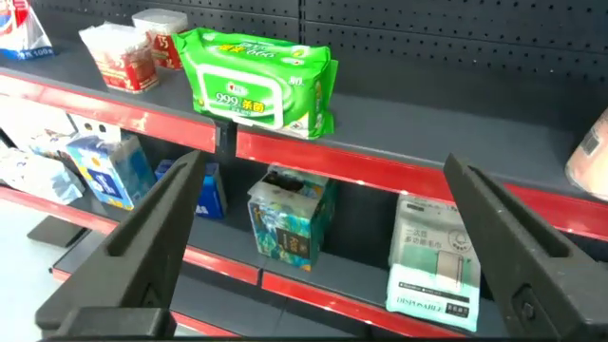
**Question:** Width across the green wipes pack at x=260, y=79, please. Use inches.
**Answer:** Approx. 4.4 inches.

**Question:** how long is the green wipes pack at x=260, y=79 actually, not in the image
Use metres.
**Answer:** Approx. 0.182 metres.

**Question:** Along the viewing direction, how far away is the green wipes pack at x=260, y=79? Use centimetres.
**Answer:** Approx. 35.9 centimetres.

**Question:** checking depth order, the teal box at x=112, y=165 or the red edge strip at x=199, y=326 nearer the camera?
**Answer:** The teal box.

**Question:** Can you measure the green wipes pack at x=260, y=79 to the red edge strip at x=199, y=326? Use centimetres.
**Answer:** Approx. 87.3 centimetres.

